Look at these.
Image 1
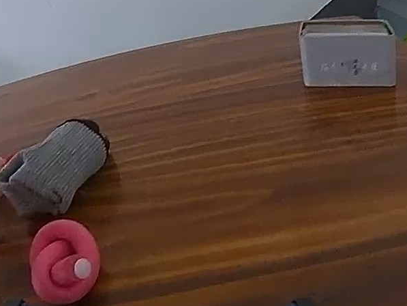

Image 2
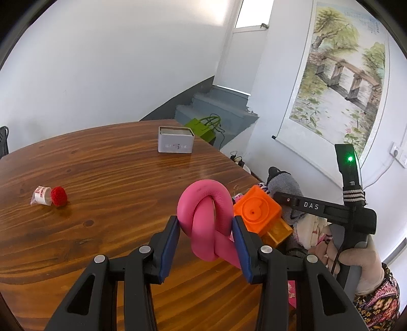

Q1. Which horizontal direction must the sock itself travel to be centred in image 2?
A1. left

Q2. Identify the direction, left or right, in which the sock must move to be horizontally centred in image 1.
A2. right

